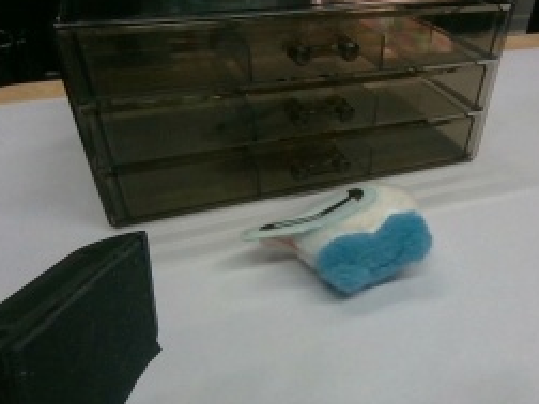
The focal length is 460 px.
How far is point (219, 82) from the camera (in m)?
0.224
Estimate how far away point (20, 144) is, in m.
0.313
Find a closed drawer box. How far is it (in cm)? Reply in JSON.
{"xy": [276, 95], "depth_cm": 23.9}
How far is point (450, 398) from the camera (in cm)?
18.0
